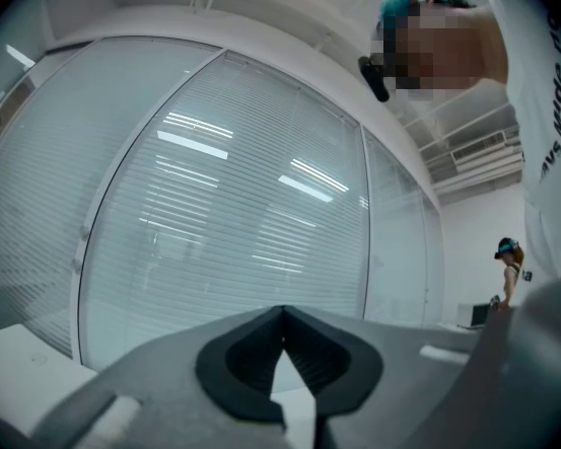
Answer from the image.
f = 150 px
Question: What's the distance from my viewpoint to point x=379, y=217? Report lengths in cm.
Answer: 106.3 cm

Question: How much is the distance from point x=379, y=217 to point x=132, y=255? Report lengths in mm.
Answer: 1421 mm

